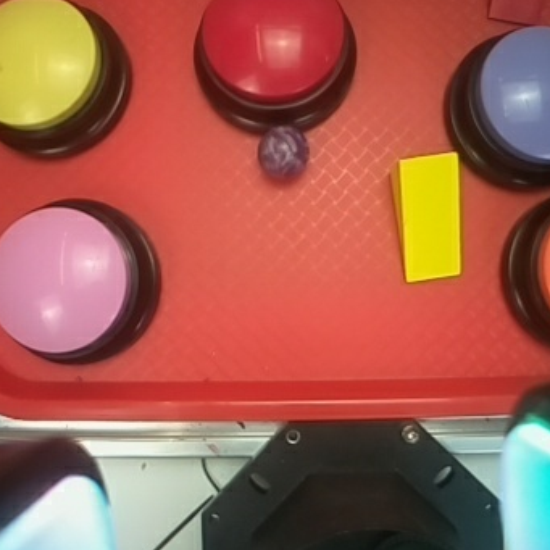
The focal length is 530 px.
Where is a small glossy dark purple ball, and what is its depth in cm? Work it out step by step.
Location: (281, 152)
Opposite edges: (283, 126), (283, 181)
Span in the image = 181 - 126 = 55 px
True span ~ 2.7 cm
Depth = focal length * true span / span in the image = 530 * 2.7 / 55 = 26.0 cm
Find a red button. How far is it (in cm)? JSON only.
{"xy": [275, 34], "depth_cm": 25.2}
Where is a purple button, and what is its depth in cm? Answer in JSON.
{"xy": [544, 92], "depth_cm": 25.3}
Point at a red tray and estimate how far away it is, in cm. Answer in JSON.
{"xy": [305, 395], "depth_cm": 26.9}
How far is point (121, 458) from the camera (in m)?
0.279
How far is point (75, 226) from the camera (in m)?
0.253
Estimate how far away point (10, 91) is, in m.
0.255
